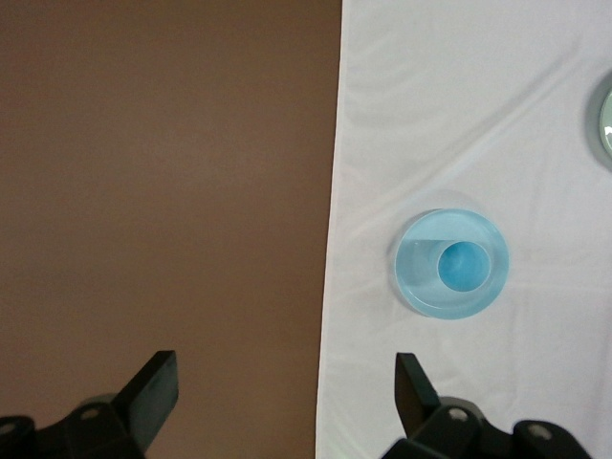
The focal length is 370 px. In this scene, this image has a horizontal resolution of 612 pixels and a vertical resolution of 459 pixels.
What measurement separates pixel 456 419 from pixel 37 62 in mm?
779

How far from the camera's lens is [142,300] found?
644 millimetres

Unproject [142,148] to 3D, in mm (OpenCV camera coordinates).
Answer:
(-277, -142, 616)

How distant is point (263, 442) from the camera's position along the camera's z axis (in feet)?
2.179

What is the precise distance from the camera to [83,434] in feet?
0.315

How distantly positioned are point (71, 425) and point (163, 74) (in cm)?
61.5

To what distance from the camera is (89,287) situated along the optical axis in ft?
2.118

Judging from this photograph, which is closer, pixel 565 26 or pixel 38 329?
pixel 565 26

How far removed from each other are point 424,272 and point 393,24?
39.8 cm

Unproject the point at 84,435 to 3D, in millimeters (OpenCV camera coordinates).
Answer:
(-58, 52, 95)

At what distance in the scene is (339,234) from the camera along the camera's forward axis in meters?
0.616

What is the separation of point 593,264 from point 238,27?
0.694 meters

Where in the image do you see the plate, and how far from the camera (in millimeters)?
(416, 277), 613 millimeters

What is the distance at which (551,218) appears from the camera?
23.60 inches

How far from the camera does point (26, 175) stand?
2.063 ft

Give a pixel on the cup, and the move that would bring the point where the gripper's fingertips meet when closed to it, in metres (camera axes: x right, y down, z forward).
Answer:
[463, 266], offset (0.251, -0.011, 0.413)

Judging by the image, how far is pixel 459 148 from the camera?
23.35 inches

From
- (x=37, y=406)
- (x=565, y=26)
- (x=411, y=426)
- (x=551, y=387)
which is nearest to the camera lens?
(x=411, y=426)

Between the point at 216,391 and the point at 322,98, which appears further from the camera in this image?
the point at 216,391
